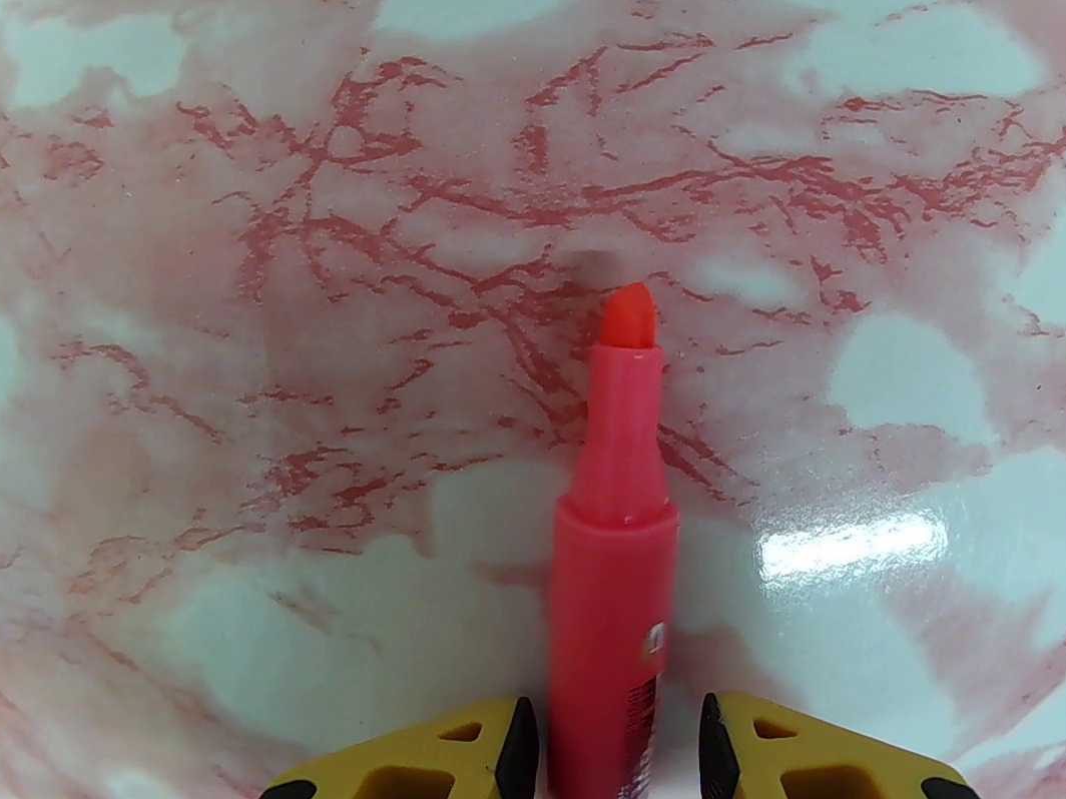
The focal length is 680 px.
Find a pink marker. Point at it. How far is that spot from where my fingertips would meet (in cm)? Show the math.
Where the fingertips would meet: at (578, 698), depth ~ 9.2 cm
Pink marker: at (616, 517), depth ~ 7.6 cm
Forward = object depth - fingertip depth = 7.6 - 9.2 = -1.6 cm
Right of the fingertips ~ 0.6 cm
Down from the fingertips ~ -3.1 cm
Total distance = sqrt(forward**2 + right**2 + down**2) = sqrt((-1.6)**2 + 0.6**2 + (-3.1)**2) = 3.5 cm
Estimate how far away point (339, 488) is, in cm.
8.2
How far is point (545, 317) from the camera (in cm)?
8.2
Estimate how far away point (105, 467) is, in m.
0.08
